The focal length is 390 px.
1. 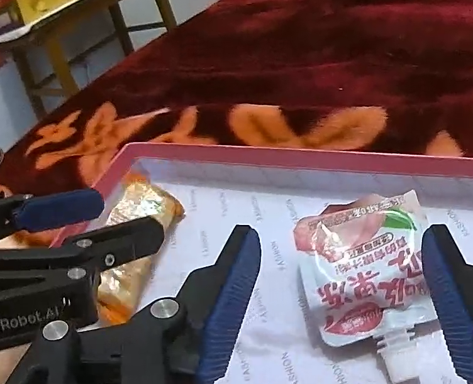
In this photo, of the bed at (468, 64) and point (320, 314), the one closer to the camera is point (320, 314).
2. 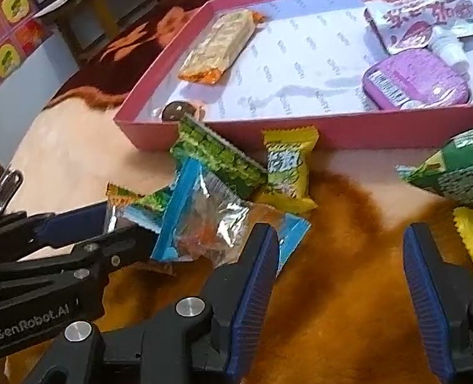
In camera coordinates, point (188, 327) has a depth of 0.080 m.
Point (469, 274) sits 0.081 m from the camera.
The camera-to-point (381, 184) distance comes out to 0.182 m.
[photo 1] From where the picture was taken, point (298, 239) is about 0.201 m away.
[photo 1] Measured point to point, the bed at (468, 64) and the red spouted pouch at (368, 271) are 0.306 m apart.
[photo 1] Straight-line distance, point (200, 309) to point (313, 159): 0.178 m.
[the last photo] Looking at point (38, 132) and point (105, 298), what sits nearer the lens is point (105, 298).
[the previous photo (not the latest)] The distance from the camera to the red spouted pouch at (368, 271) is 0.175 m.
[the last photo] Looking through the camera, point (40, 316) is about 0.127 m away.
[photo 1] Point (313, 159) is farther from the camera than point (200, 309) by 0.160 m.
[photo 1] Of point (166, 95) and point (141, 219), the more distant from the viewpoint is point (166, 95).
